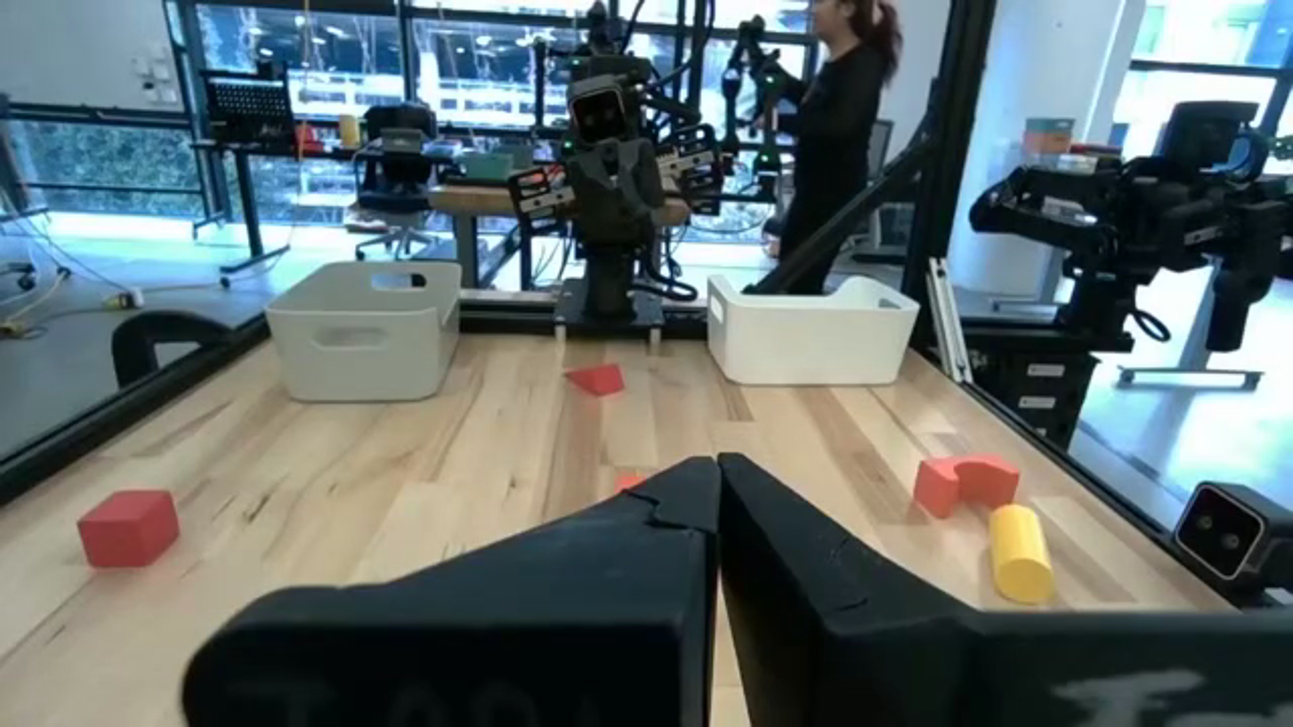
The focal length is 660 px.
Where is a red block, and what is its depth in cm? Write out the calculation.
Pixel: (128, 528)
Edge pixels: (128, 491), (128, 566)
Size in the image = 566 - 491 = 75 px
Real size: about 4.1 cm
Distance from the camera = focal length * real size / size in the image = 660 * 4.1 / 75 = 36.1 cm
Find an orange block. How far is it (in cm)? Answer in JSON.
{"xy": [599, 380], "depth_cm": 63.6}
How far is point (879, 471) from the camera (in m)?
0.502
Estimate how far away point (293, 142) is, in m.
3.840
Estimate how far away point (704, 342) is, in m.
0.769
